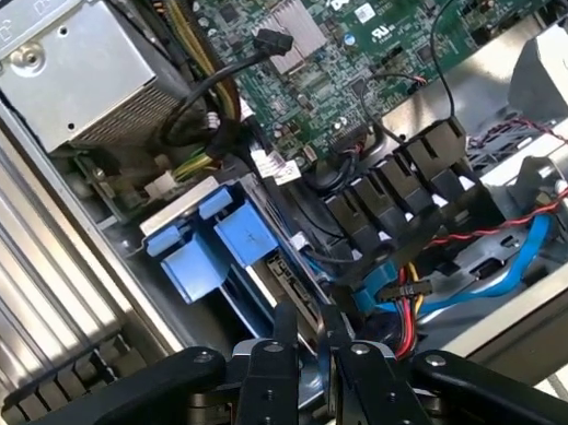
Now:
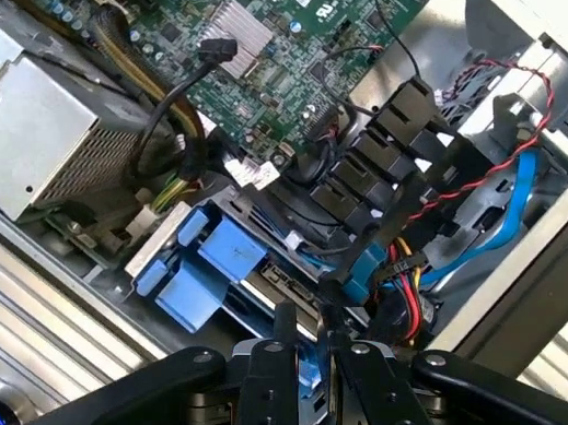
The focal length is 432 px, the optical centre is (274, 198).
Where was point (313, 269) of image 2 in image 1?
[312, 273]
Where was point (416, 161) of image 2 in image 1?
[433, 196]
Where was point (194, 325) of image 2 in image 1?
[191, 296]
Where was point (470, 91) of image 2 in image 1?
[497, 144]
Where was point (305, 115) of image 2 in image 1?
[336, 125]
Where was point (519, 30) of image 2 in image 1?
[561, 100]
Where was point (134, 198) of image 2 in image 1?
[153, 161]
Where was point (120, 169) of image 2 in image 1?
[151, 131]
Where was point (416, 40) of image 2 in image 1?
[457, 84]
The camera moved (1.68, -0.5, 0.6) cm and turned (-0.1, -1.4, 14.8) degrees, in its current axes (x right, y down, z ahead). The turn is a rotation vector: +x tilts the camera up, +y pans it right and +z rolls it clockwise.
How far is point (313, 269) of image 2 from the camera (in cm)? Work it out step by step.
Match in image 1: (312, 273)
Lens distortion: small
Without the rotation = (312, 273) rotated by (0.1, 1.4, -14.8) degrees = (340, 259)
Disparity in x = 340 - 313 = 27 px
Pixels from centre = 340 - 274 = 66 px
Depth = (focal length * move right - pixels from centre * move ahead) / disparity = (432 * 1.68 - 66 * 0.6) / 27 = (725.76 - 39.6) / 27 = 686.16 / 27 = 25.4 cm
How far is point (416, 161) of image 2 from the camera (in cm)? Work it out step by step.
Match in image 1: (433, 196)
Lens distortion: small
Without the rotation = (433, 196) rotated by (0.1, 1.4, -14.8) degrees = (439, 153)
Disparity in x = 439 - 416 = 23 px
Pixels from centre = 439 - 274 = 165 px
Depth = (focal length * move right - pixels from centre * move ahead) / disparity = (432 * 1.68 - 165 * 0.6) / 23 = (725.76 - 99) / 23 = 626.76 / 23 = 27.3 cm
